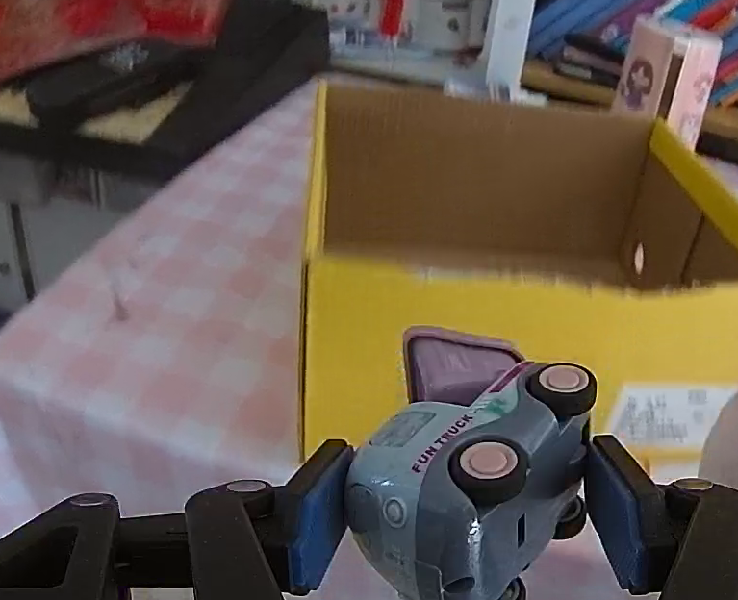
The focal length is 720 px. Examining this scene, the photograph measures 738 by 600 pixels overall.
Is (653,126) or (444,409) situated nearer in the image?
(444,409)

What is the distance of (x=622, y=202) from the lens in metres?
0.486

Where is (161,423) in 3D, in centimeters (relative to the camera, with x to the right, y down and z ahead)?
(-10.4, 6.1, 34.4)

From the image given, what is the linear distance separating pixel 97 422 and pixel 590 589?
254mm

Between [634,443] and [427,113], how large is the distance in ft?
0.810

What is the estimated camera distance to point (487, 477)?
4.26 inches

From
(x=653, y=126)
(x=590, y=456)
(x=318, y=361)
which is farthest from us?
(x=653, y=126)

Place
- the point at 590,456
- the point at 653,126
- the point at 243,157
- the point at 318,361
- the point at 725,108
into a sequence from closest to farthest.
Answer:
the point at 590,456 < the point at 318,361 < the point at 653,126 < the point at 243,157 < the point at 725,108

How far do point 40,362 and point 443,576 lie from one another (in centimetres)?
32.5

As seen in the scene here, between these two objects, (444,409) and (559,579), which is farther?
(559,579)

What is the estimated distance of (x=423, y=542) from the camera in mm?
110

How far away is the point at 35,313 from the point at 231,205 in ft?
0.589

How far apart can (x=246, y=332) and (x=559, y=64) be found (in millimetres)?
547

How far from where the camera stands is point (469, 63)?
2.940 feet

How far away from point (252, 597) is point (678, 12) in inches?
33.28

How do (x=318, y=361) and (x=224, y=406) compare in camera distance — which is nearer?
(x=318, y=361)

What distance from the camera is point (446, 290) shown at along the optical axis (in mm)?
277

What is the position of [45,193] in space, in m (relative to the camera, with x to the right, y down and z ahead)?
(-0.546, -0.171, 1.109)

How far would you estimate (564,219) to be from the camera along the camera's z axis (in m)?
0.500

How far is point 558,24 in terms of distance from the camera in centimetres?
78.9

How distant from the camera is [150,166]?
23.71 inches

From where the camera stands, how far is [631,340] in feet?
0.968

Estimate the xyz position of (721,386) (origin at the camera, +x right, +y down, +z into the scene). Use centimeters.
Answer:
(16.8, 4.3, 31.5)
